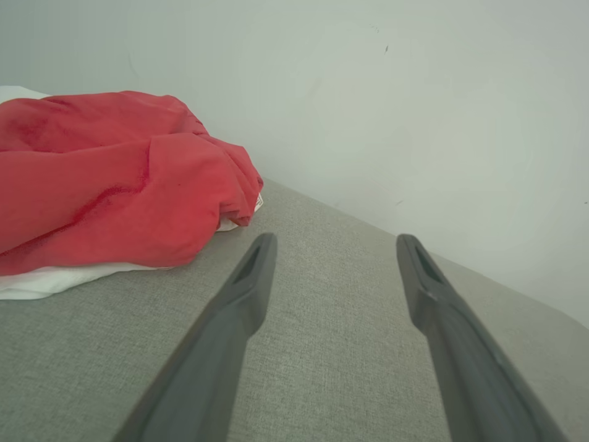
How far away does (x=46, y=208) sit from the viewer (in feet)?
0.630

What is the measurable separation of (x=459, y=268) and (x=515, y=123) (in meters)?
0.321

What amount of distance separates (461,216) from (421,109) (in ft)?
0.875

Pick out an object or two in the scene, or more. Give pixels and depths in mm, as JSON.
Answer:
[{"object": "garment", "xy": [77, 190], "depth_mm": 200}]

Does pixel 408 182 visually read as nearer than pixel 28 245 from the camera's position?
No

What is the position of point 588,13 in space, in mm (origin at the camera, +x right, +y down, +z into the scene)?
(515, -369, 457)

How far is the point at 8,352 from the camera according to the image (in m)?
0.172

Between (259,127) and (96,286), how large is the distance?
464 mm

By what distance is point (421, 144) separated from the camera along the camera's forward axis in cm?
59.5

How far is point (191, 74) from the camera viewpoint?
1.910 ft

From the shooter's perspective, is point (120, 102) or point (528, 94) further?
point (528, 94)

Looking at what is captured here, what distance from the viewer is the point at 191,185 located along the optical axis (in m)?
0.237

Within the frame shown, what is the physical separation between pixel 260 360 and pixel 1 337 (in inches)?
6.07

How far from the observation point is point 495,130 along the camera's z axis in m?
0.566

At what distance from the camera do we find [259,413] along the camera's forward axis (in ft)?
0.623

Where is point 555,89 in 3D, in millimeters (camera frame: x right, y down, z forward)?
(501, -255, 519)

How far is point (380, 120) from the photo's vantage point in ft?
1.911

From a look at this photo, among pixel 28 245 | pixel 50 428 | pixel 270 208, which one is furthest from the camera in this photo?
pixel 270 208
